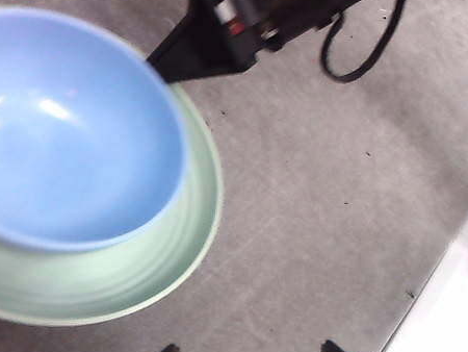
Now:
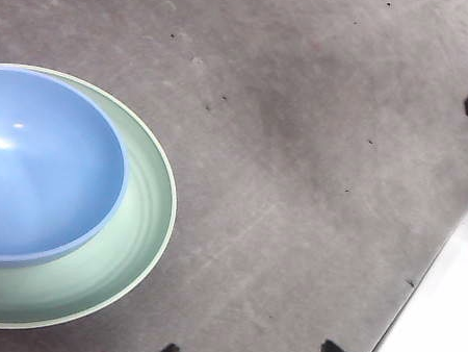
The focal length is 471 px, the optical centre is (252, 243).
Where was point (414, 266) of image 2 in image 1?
[414, 276]
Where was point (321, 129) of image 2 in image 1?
[320, 142]
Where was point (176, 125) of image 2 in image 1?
hidden
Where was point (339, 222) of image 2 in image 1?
[338, 234]
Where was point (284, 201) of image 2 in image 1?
[283, 214]
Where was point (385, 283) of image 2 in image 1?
[385, 295]
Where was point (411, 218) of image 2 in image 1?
[410, 229]
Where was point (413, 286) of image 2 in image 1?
[413, 298]
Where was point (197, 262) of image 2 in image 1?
[197, 277]
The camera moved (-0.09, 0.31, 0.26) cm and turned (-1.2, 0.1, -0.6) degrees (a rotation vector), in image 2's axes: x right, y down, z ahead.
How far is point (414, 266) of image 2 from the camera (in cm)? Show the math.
Same point in image 1: (414, 276)
Lens distortion: small
Corrected for the turn = (414, 276) rotated by (1.2, -0.1, 0.6) degrees = (413, 268)
Shift in y = 268 - 266 = 2 px, too small to triangulate
Estimated depth ≈ 45.5 cm
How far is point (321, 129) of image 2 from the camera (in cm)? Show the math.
Same point in image 1: (320, 142)
Lens distortion: small
Corrected for the turn = (320, 142) rotated by (1.2, -0.1, 0.6) degrees = (321, 132)
Shift in y = 132 - 129 = 3 px, too small to triangulate
Estimated depth ≈ 48.7 cm
